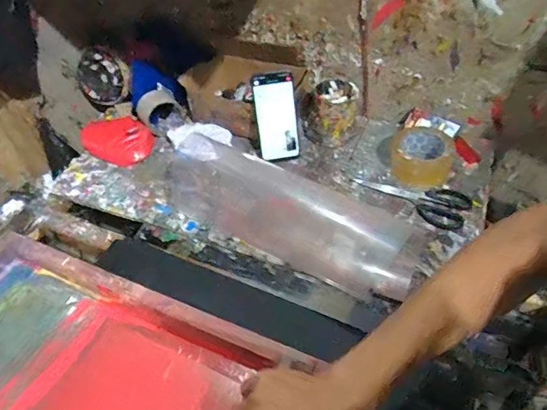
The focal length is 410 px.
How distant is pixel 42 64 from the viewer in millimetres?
865

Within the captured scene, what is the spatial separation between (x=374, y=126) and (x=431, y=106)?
0.12 m

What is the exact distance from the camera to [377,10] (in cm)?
71.3

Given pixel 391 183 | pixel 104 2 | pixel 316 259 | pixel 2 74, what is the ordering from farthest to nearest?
pixel 104 2, pixel 2 74, pixel 391 183, pixel 316 259

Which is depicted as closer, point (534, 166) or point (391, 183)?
point (391, 183)

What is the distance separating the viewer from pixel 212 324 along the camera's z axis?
1.757ft

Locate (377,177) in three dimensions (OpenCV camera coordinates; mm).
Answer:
(186, -50, 739)

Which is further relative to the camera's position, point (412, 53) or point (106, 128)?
point (106, 128)

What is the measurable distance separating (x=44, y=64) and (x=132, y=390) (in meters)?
0.70

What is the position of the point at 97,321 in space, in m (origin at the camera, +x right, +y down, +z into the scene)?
(-0.249, 0.165, 0.583)

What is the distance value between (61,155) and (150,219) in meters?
0.35

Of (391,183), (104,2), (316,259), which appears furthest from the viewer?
(104,2)

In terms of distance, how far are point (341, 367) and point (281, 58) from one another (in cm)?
64.5

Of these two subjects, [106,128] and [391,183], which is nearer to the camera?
[391,183]

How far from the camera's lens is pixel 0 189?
3.129 feet

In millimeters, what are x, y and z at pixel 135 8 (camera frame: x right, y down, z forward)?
(-289, -413, 867)

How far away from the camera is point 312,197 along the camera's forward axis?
21.43 inches

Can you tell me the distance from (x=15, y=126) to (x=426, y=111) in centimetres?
83.9

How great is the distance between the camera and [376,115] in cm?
86.7

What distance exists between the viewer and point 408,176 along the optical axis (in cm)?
72.9

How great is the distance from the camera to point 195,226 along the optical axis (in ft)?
2.28

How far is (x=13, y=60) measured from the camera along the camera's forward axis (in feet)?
2.66

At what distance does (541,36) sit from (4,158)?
41.36 inches
